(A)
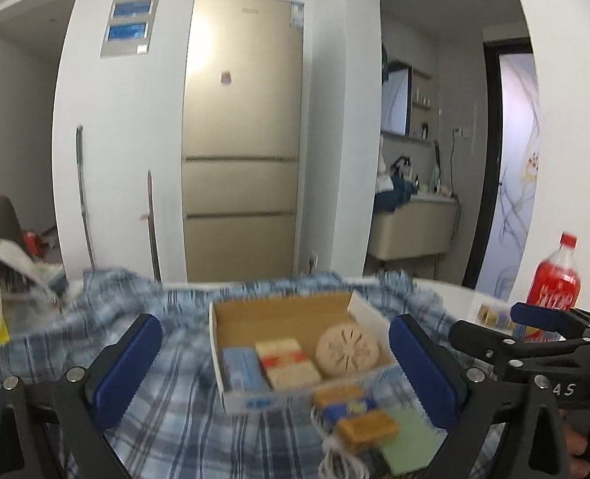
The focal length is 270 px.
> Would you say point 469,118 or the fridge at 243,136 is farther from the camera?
Point 469,118
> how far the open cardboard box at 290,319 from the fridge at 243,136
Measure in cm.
About 89.2 cm
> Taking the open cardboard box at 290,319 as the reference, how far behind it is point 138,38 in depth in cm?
About 68.8 cm
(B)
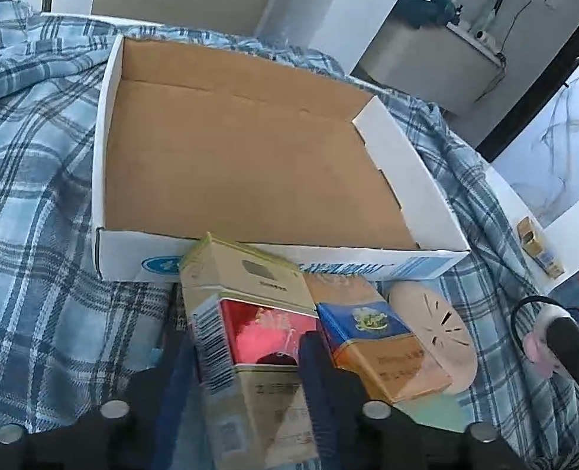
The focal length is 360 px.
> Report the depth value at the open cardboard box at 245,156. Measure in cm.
About 24.9 cm
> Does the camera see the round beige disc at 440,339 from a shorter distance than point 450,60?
Yes
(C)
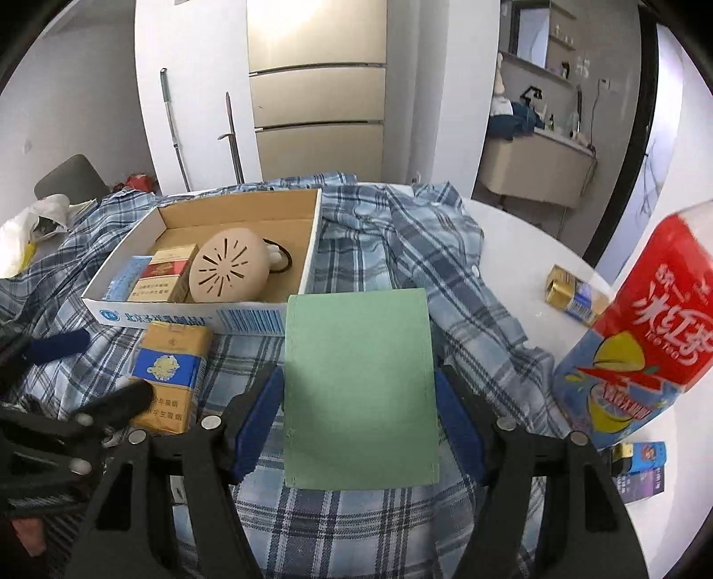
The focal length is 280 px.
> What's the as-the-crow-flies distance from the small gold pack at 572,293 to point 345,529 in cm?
About 28.3 cm
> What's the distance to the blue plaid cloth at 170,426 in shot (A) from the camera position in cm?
About 20.9 cm
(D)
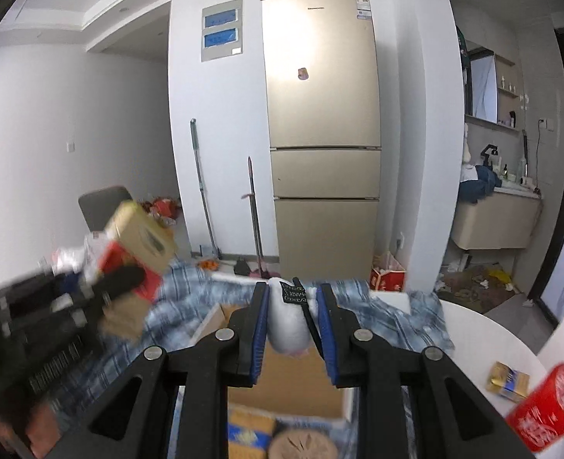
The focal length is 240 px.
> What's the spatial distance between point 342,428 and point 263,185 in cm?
About 159.1 cm
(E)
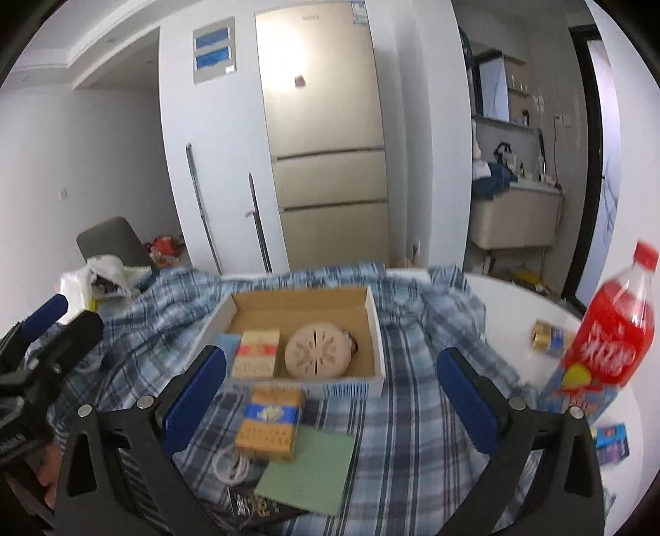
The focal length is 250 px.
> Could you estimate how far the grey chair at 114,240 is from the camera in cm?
About 79.2 cm
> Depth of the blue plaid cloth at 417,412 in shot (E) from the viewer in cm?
About 23.5 cm
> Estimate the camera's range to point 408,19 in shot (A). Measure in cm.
About 157.6 cm
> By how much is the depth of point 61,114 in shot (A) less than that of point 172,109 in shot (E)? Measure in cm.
18.6 cm
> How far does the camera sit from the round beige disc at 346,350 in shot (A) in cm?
About 32.0 cm
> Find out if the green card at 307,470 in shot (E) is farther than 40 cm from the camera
No
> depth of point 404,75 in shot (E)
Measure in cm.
About 115.0 cm
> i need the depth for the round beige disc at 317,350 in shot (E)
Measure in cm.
About 29.6 cm
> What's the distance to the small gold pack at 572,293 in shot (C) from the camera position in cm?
About 21.6 cm
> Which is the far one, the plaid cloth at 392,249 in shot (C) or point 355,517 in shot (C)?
The plaid cloth at 392,249 in shot (C)
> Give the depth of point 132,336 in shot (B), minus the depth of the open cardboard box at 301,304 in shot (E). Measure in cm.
-27.8 cm
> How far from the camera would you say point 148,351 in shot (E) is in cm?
About 33.2 cm
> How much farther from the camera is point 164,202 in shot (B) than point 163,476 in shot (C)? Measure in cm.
14.2 cm
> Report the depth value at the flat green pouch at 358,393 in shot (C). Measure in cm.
About 11.4 cm
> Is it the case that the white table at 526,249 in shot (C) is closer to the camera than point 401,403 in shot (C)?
No
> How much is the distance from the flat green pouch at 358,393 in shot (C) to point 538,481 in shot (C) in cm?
About 12.8 cm
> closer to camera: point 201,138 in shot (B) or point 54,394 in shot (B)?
Point 54,394 in shot (B)
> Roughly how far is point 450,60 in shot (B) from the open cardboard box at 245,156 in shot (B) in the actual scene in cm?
About 155.3 cm
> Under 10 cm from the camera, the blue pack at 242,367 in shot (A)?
No
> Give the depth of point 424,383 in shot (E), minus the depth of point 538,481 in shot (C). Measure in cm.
16.0 cm
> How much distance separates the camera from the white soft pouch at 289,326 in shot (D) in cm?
About 10.2 cm
